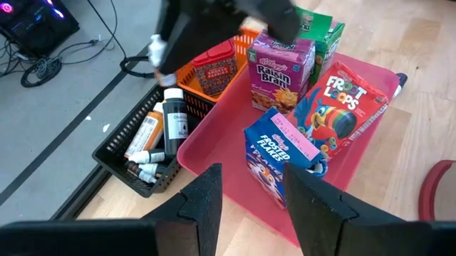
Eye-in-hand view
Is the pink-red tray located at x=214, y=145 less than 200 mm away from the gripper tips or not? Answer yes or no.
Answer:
No.
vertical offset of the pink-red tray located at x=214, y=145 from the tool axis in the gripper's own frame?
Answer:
Down 84 mm.
